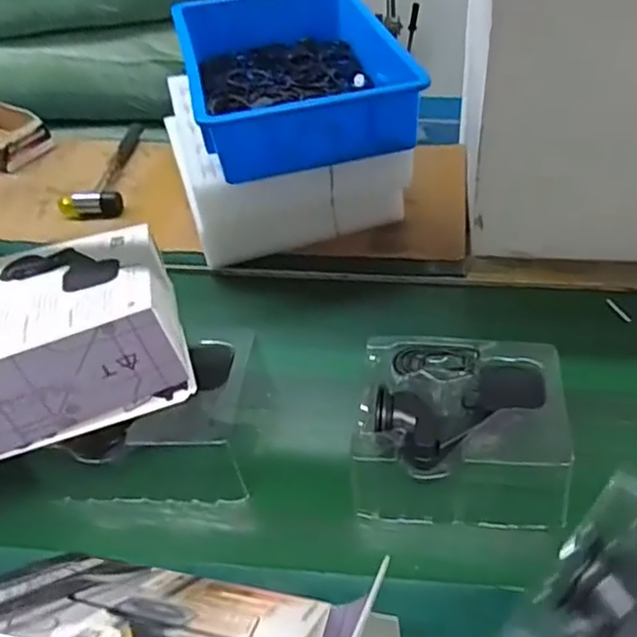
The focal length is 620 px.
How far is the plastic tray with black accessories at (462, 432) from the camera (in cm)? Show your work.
Opposite edges: (350, 439), (573, 439)
Actual span across the view ~ 21.5 cm
Span in the image = 573 - 350 = 223 px
Distance = focal length * actual span / span in the image = 620 * 21.5 / 223 = 59.8 cm
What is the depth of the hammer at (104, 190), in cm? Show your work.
Opposite edges: (143, 127), (61, 213)
Actual span across the view ~ 19.4 cm
Span in the image = sqrt((143 - 61)**2 + (213 - 127)**2) = 119 px
Distance = focal length * actual span / span in the image = 620 * 19.4 / 119 = 101.1 cm
